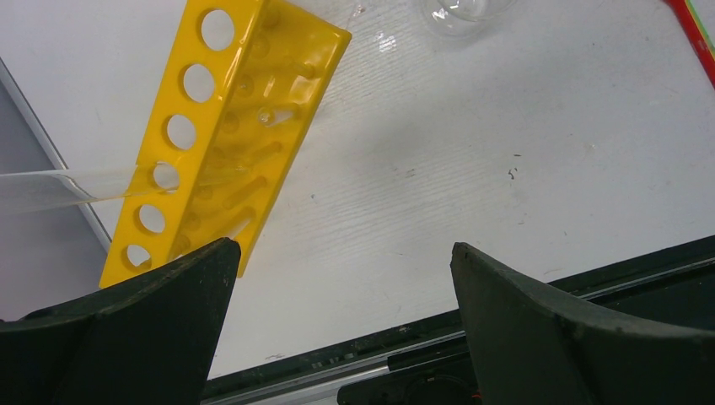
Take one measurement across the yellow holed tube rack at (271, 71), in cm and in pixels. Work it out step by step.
True span ≈ 11.1 cm
Edges: (147, 129), (286, 174)
Apparent span = √((286 - 147)² + (174 - 129)²) = 146 px
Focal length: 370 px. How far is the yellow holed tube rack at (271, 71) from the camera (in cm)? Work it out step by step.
Depth = focal length × true span / apparent span = 370 × 11.1 / 146 = 28.1 cm
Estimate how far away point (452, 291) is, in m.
0.34
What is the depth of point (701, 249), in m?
0.31
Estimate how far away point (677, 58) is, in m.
0.27
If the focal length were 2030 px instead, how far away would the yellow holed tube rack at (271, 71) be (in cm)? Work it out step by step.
Depth = focal length × true span / apparent span = 2030 × 11.1 / 146 = 154.3 cm
